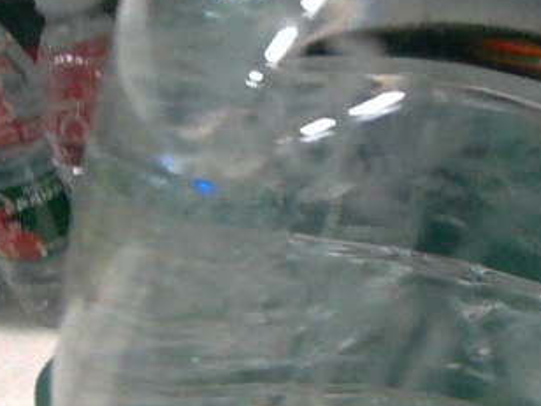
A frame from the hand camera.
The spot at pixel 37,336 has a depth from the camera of 46.4 cm.
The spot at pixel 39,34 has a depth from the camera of 36.4 cm.
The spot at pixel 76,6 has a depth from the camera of 32.8 cm.
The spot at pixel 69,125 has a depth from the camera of 36.1 cm.
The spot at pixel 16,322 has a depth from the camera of 47.8 cm.
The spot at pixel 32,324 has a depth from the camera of 47.4 cm.
